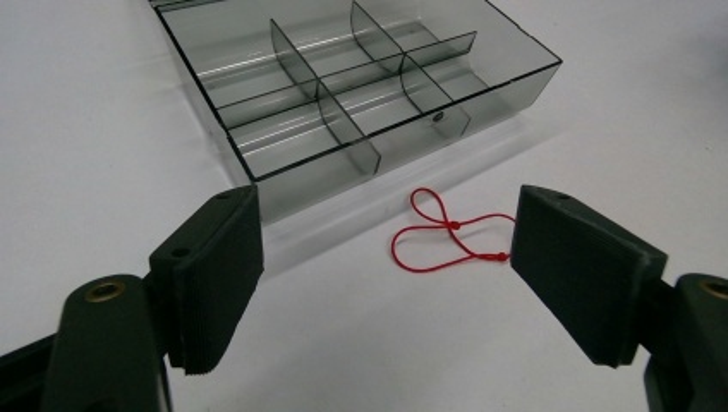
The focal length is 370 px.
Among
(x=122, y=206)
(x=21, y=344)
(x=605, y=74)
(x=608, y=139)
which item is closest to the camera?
(x=21, y=344)

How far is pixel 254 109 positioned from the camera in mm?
195

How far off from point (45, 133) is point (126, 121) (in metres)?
0.038

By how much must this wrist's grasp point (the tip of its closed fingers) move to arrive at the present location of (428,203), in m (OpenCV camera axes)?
(0.024, -0.003, 0.085)

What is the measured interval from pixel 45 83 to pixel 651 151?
370mm

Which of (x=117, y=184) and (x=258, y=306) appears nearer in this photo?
(x=258, y=306)

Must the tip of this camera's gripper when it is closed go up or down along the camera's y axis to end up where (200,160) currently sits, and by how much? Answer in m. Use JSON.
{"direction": "up", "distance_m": 0.026}

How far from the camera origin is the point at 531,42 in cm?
21.1

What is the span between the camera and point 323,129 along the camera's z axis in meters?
0.212

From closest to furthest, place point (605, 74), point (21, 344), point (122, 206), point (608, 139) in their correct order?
point (21, 344)
point (122, 206)
point (608, 139)
point (605, 74)

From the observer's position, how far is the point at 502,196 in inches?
8.01

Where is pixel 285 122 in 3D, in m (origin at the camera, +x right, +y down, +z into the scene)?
(-0.043, -0.046, 0.207)

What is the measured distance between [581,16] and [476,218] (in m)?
0.250

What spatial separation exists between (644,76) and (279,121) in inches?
11.02

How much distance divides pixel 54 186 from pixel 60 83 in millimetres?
74

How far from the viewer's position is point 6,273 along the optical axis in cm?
15.3

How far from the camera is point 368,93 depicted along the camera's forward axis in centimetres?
22.7

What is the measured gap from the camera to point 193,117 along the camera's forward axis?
0.209 m

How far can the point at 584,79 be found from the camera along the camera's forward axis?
0.889ft

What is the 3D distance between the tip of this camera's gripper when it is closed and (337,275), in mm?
69

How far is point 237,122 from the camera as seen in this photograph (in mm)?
195

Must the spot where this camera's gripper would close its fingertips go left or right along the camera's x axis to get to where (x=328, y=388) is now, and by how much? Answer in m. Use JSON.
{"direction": "left", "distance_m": 0.024}

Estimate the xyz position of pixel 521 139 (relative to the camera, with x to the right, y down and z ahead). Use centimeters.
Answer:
(9.6, -4.1, 22.8)

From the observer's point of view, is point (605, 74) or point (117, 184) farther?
point (605, 74)

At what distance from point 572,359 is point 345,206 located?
12.4cm

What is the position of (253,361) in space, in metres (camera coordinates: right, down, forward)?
(-0.044, 0.061, 0.147)

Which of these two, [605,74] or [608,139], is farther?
[605,74]
